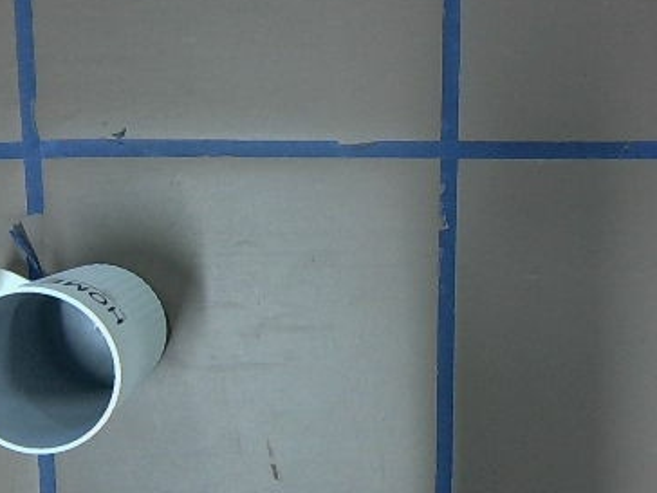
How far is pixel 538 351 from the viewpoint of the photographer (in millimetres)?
488

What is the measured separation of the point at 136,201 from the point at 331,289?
0.407 ft

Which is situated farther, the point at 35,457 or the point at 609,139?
the point at 35,457

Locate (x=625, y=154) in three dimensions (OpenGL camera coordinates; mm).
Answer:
(170, 53, -469)

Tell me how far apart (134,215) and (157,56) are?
0.302ft

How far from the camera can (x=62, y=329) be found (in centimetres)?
50.8

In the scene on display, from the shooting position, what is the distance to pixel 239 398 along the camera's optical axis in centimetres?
50.7

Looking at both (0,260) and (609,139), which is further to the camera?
(0,260)

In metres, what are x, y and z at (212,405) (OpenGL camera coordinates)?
(-0.069, -0.095, -0.509)

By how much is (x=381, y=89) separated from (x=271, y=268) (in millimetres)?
122

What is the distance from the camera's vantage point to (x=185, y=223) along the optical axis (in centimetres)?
49.5

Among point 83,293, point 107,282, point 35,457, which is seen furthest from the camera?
point 35,457

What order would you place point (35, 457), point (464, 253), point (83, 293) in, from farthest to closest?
point (35, 457) → point (464, 253) → point (83, 293)

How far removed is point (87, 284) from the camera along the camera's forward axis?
437 millimetres

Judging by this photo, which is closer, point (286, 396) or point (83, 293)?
point (83, 293)

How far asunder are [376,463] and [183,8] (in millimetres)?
288

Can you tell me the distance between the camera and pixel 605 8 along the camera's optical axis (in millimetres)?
460

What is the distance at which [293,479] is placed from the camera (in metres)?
0.510

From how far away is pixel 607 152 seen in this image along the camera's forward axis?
0.470m

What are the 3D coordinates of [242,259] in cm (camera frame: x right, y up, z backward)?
(-5.0, -0.7, -49.5)

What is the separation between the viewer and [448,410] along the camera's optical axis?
1.630ft

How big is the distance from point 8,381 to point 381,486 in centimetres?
22.0

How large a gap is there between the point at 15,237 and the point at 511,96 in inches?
11.73
